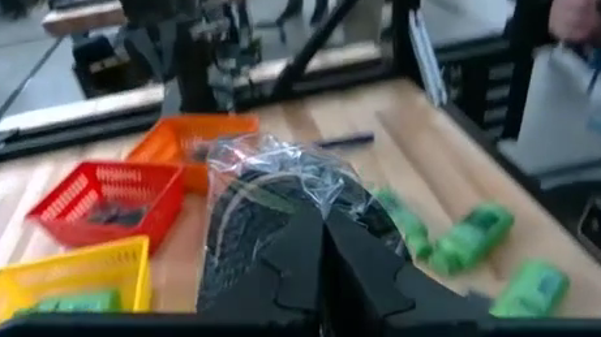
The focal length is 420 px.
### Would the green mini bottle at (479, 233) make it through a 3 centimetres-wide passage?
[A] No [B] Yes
A

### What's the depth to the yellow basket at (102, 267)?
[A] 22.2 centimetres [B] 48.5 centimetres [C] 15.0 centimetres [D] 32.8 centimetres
B

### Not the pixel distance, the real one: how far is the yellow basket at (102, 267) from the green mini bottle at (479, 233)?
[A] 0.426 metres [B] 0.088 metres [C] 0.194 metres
A

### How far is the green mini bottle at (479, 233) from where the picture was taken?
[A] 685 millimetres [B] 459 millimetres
B

